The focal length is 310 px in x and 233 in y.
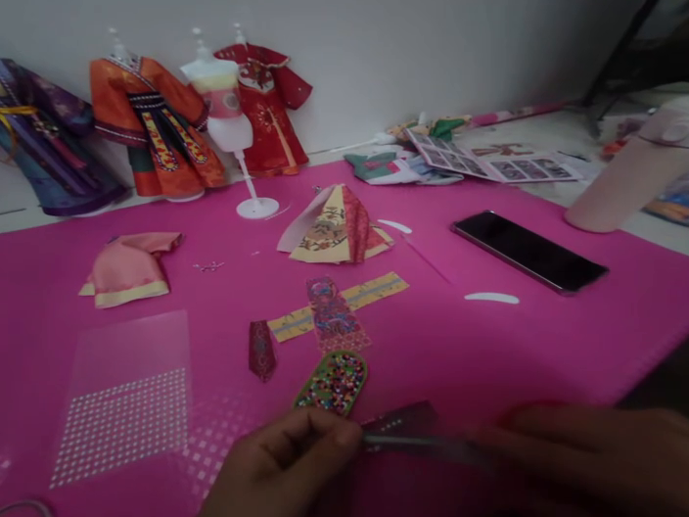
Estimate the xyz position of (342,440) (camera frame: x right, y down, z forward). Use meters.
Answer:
(-0.001, 0.132, 0.181)

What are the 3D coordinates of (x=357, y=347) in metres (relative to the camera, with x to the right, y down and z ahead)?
(0.011, 0.104, 0.283)

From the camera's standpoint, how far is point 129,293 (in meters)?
0.311

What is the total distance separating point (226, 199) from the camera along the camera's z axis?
1.554 ft

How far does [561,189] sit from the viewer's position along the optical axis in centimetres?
51.1

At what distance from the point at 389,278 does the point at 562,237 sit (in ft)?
0.797

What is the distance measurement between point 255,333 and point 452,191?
0.406m

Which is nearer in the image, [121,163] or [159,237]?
[159,237]

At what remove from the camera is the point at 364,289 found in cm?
33.4

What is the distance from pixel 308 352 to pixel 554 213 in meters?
0.432

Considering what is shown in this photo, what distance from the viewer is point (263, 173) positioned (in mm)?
514

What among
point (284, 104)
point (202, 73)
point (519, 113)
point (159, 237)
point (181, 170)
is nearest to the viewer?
point (202, 73)

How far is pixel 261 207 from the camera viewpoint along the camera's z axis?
17.48 inches

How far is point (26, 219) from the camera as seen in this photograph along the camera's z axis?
1.397 feet

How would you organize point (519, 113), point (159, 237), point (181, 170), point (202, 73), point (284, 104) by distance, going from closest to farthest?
1. point (202, 73)
2. point (159, 237)
3. point (181, 170)
4. point (284, 104)
5. point (519, 113)

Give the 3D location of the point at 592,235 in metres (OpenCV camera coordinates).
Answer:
(0.327, -0.041, 0.414)

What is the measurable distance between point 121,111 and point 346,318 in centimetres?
39.9

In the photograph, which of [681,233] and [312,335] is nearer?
[312,335]

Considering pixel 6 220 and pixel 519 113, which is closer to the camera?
pixel 6 220

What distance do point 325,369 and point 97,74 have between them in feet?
1.512

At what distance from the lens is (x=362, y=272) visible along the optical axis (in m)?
0.353

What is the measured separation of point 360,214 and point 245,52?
0.330 metres

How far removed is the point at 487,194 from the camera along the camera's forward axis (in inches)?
19.46
